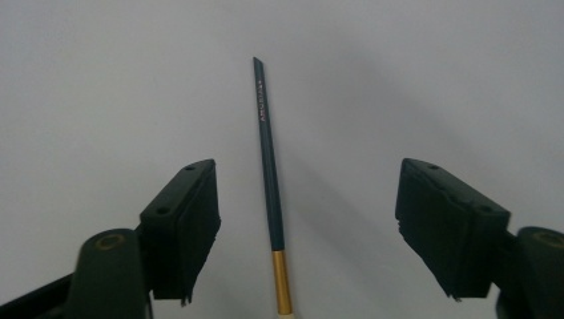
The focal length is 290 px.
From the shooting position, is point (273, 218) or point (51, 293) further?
point (273, 218)

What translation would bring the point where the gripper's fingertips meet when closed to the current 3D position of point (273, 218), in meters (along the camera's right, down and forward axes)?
(-0.013, 0.026, 0.046)

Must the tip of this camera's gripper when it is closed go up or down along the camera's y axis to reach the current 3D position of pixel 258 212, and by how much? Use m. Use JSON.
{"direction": "down", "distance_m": 0.023}

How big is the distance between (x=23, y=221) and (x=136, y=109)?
0.296 ft

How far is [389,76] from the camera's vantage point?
6.68 inches

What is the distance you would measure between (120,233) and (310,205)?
114mm

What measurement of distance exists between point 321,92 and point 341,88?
0.012 metres

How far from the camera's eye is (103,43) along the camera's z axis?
0.170 metres

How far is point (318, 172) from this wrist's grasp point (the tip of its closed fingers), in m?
0.055

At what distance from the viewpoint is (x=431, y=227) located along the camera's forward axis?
0.080 metres

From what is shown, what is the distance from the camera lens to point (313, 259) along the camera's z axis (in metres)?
0.163

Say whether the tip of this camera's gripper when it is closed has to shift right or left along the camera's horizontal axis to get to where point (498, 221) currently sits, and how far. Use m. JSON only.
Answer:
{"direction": "right", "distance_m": 0.039}

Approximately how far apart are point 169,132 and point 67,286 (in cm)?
11.8

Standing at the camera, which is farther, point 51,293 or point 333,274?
point 333,274

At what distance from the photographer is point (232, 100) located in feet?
0.553

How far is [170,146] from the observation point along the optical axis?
0.548 feet

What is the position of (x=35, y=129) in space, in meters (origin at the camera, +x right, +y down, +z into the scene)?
(-0.143, -0.017, 0.167)

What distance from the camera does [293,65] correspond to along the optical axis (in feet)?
0.557

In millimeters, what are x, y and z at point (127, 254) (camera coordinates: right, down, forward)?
(-32, 19, 59)

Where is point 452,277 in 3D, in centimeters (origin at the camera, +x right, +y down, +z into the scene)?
(4.3, 2.9, 7.2)

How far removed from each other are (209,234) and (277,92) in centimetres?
10.4

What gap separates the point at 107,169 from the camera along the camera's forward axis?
0.545 ft

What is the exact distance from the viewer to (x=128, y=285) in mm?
51

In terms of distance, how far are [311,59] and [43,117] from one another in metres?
0.161
